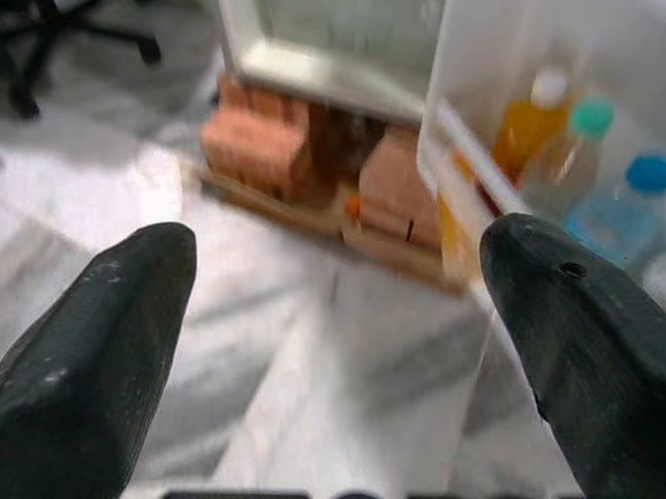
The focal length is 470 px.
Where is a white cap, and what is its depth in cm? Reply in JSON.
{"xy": [550, 87], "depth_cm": 40.9}
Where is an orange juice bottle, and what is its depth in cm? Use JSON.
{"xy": [532, 119], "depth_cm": 42.4}
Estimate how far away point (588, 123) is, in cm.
36.5
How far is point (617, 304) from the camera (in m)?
0.064
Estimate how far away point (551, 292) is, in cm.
7.3
